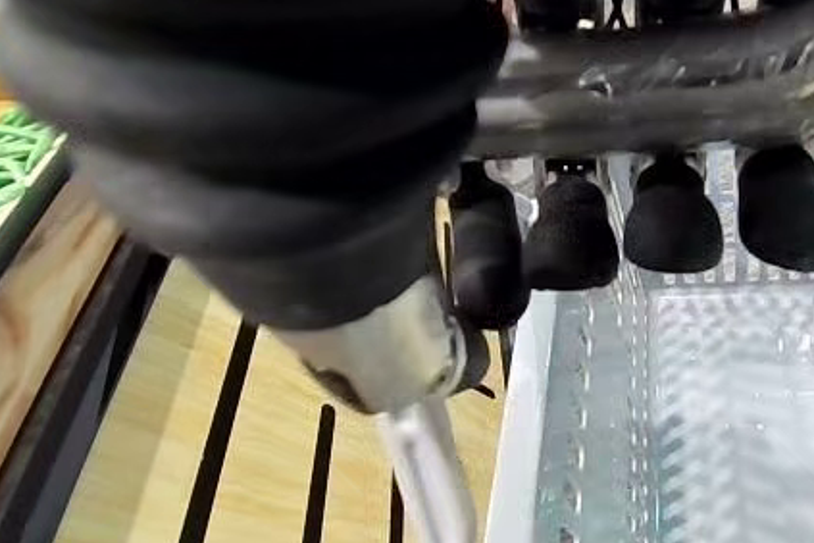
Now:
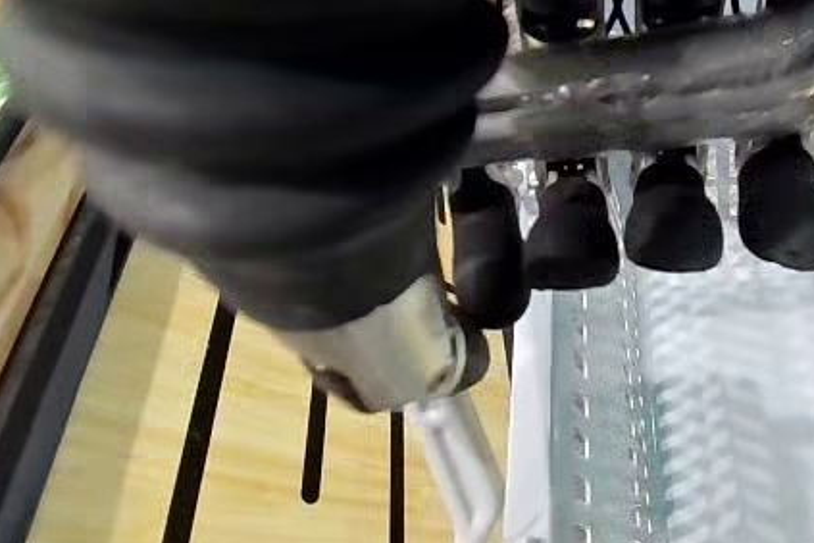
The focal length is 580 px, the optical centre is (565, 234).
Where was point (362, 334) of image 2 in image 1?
on the gripper
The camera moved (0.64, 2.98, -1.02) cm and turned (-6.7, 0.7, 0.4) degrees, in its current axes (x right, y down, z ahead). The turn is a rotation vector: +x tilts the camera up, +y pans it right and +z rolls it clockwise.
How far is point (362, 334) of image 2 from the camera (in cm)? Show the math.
Match in image 1: it moves with the camera, so can't triangulate
Estimated depth ≈ 7.8 cm
